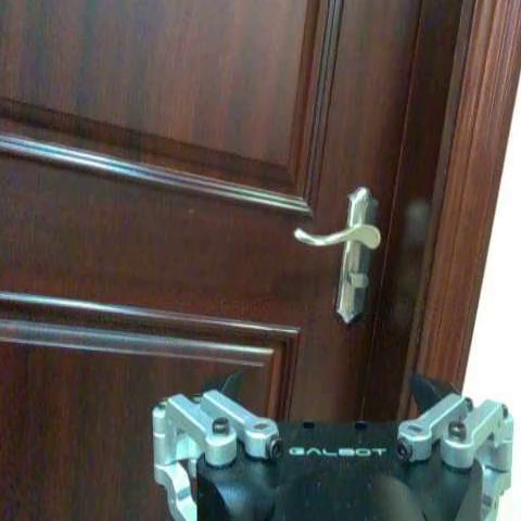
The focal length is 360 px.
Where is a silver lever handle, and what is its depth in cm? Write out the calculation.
Pixel: (365, 233)
Opposite edges: (295, 237), (380, 237)
Apparent size = 380 - 295 = 85 px
True size ≈ 11.6 cm
Depth = focal length * true size / apparent size = 360 * 11.6 / 85 = 49.1 cm
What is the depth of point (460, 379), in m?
0.443
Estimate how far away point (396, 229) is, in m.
0.496
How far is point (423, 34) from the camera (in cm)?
47.9
